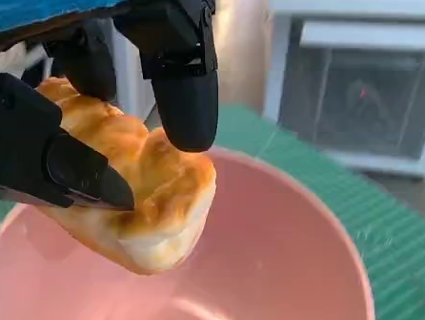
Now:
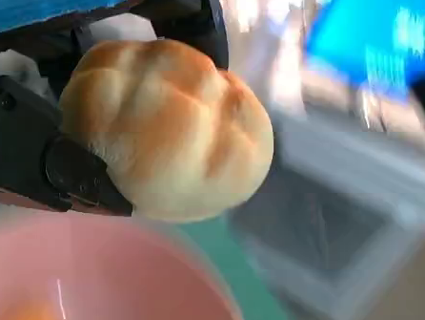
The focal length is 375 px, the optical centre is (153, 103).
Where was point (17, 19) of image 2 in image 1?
on the gripper
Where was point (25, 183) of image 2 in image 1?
on the gripper
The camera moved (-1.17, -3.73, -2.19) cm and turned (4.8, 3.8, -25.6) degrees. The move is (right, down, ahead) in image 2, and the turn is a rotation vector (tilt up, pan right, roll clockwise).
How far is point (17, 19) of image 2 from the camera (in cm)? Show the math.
Match in image 1: it moves with the camera, so can't triangulate
Depth ≈ 5.9 cm
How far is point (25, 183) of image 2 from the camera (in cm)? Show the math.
Match in image 1: it moves with the camera, so can't triangulate
Depth ≈ 8.4 cm
